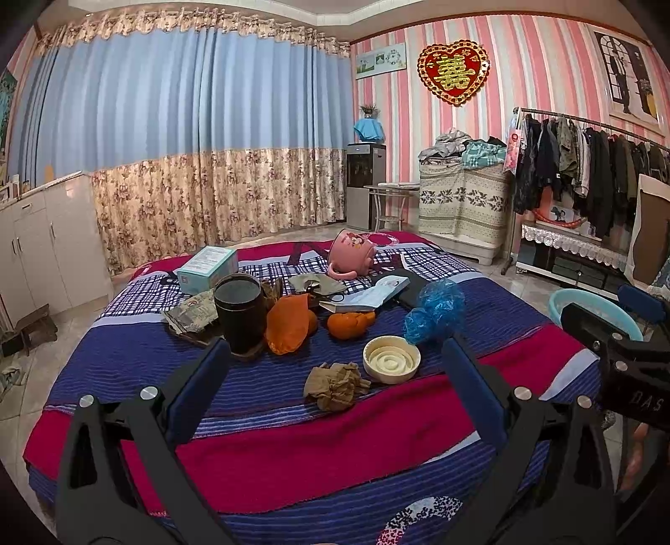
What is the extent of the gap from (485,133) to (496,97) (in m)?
0.416

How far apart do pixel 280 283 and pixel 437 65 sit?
2.900 metres

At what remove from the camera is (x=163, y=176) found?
177.6 centimetres

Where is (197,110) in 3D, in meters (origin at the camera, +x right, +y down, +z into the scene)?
(-1.231, -1.397, 1.770)

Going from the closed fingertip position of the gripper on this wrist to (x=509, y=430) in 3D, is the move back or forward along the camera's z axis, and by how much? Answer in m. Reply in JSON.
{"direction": "back", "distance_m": 0.081}

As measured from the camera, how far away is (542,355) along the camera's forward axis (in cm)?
23.1

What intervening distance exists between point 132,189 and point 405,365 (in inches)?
92.75

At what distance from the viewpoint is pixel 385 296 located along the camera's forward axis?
372 millimetres

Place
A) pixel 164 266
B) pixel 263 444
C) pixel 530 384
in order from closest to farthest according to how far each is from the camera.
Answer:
pixel 263 444 < pixel 530 384 < pixel 164 266

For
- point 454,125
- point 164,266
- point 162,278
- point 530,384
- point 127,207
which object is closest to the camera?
point 530,384

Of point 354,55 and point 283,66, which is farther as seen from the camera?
point 354,55

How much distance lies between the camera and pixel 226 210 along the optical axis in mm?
2299

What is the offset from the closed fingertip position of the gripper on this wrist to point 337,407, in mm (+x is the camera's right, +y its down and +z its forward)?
(2, 83, 65)

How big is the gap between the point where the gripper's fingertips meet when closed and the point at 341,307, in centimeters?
18.4

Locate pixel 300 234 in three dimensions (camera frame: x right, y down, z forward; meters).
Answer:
(-0.373, -0.342, 2.753)

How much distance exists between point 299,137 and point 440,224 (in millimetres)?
1737

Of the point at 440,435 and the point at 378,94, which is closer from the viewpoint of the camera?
the point at 440,435

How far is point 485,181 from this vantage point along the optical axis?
1684 mm

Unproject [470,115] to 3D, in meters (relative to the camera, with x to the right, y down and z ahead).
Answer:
(1.323, -1.474, 1.944)

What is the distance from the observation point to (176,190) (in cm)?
189.4

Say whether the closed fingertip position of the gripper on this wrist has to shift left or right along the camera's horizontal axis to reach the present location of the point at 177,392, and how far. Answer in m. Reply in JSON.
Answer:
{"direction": "left", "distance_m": 0.050}

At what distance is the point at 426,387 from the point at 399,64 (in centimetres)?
324.6

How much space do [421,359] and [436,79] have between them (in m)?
2.890

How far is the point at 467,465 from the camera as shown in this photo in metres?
0.136

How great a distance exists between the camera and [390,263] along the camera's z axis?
1.708 feet

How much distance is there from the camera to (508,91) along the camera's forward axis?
5.127 feet
